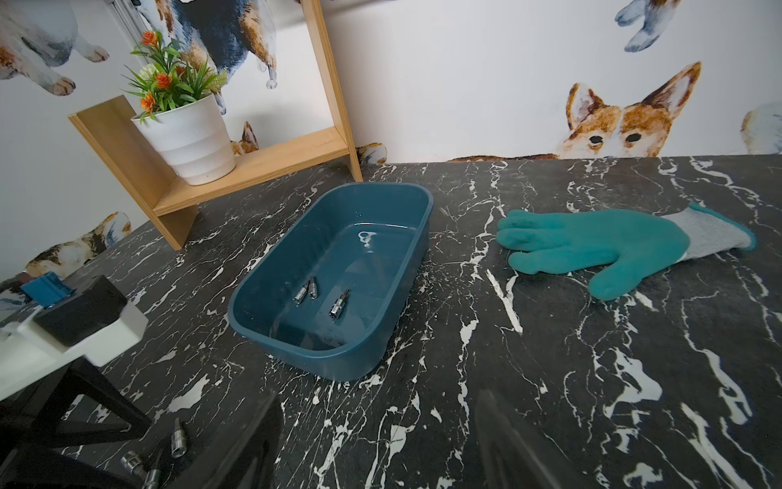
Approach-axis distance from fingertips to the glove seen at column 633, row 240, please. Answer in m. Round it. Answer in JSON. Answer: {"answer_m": 0.20}
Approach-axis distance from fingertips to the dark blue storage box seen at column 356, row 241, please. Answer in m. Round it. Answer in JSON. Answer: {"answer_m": 0.30}
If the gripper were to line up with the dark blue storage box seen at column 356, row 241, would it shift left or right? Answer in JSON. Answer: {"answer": "left"}
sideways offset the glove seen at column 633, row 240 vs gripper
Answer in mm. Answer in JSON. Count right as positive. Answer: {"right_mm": 261}
